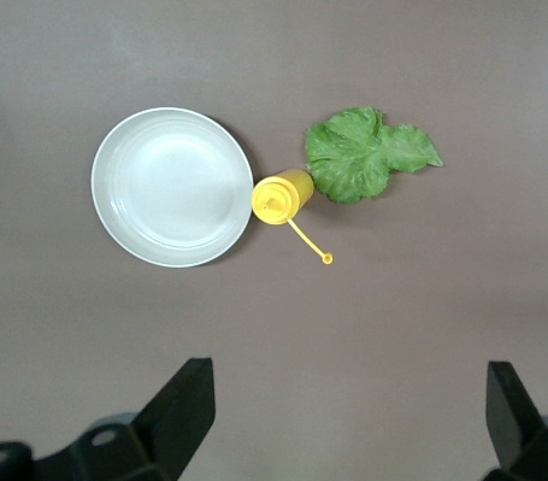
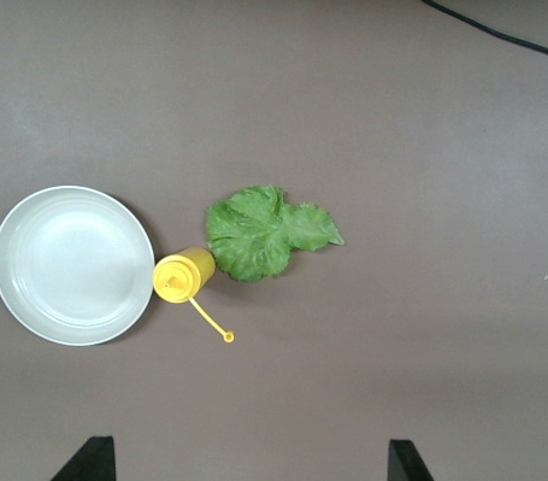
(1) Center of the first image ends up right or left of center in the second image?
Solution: Left
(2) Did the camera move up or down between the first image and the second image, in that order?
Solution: Up
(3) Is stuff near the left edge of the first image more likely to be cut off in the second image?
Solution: Yes
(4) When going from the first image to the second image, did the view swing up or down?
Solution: Up
